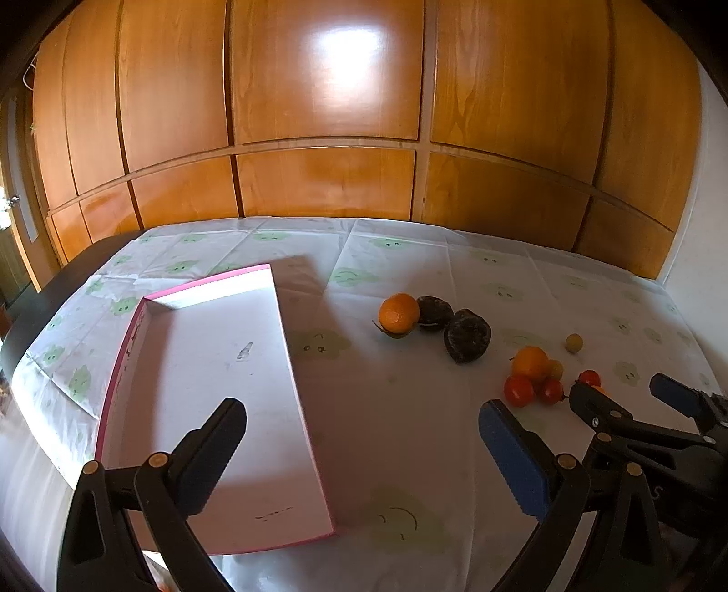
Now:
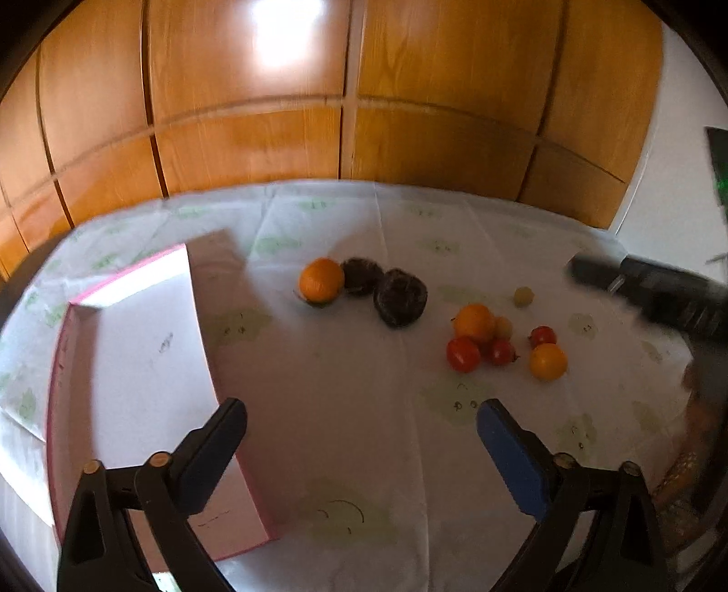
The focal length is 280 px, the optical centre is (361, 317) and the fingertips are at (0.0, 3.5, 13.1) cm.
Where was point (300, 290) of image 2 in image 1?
[378, 320]
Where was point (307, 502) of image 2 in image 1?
[370, 506]
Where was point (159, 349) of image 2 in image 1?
[237, 354]
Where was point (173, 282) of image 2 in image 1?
[254, 296]
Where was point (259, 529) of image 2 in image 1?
[324, 525]
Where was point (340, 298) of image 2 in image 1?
[414, 332]
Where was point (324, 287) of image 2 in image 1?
[402, 319]
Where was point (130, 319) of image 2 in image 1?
[208, 323]
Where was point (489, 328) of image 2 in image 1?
[543, 369]
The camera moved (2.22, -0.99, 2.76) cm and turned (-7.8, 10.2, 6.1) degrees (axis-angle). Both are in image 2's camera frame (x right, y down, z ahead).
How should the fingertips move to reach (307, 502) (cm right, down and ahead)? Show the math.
Same point in image 1: (370, 506)
Lens distortion: large, but it has little effect on this depth
Without the rotation = (370, 506) rotated by (7.8, -10.2, -6.1) degrees = (338, 456)
Disparity in y = 456 - 502 = -46 px
Pixels from centre = 456 - 317 = 139 px
Depth = (focal length × move down - pixels from centre × move ahead) / disparity = (280 × (-0.99) - 139 × 2.76) / (-46) = (-277.2 - 383.64) / (-46) = -660.84 / (-46) = 14.4 cm
Right of the camera ≈ -3.4 cm
Down from the camera ≈ 11.5 cm
Offset = (right, down, depth) - fingertips = (-3.4, 11.5, 14.4) - (0.0, 3.5, 13.1) = (-3.4, 8.0, 1.3) cm
Would closing now pinch that exact spot? no
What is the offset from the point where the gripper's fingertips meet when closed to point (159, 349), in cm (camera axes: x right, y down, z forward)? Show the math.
Same point in image 1: (237, 354)
Lens distortion: too large to triangulate
Depth by eye ≈ 20.4 cm
Right of the camera ≈ -18.3 cm
Down from the camera ≈ 2.9 cm
Offset = (right, down, depth) - fingertips = (-18.3, 2.9, 20.4) - (0.0, 3.5, 13.1) = (-18.3, -0.6, 7.3) cm
Would closing now pinch that exact spot? no
